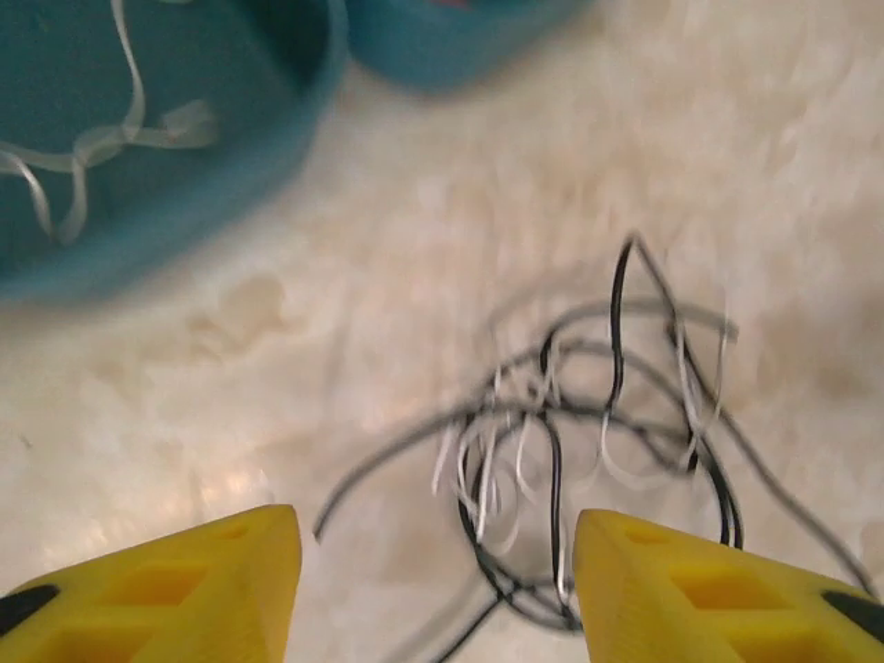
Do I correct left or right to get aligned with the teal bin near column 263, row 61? Left.
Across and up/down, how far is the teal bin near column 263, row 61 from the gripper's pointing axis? 73 millimetres left / 76 millimetres up.
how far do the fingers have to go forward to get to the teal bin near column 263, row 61 Roughly 182 millimetres.
